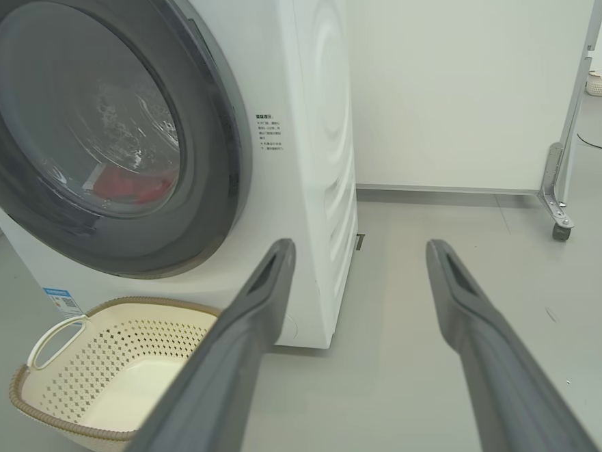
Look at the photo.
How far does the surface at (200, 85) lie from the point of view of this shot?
Approximately 15.2 inches.

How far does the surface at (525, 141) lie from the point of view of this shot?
Approximately 33.5 inches.

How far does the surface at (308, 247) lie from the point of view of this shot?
Approximately 19.6 inches.

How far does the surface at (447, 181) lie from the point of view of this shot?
Approximately 38.1 inches.

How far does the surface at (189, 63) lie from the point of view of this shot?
Approximately 14.8 inches.

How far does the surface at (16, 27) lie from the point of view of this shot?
Approximately 18.7 inches.

